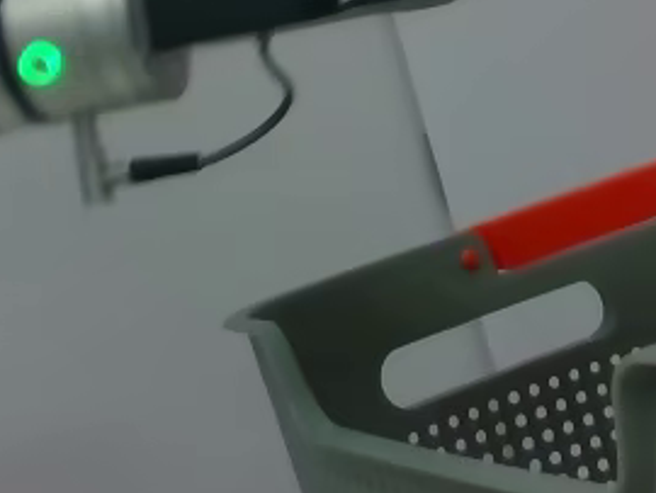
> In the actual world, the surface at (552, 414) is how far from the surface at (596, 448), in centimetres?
2.5 centimeters.
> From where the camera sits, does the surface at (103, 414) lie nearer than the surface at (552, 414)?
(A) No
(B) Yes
(A) No
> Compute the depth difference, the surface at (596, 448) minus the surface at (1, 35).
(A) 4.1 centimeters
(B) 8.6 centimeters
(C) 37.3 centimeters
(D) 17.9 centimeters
(D) 17.9 centimeters
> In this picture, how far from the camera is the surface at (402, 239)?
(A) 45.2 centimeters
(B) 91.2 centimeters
(B) 91.2 centimeters
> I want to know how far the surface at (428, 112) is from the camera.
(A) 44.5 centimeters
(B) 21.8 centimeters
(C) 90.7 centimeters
(C) 90.7 centimeters
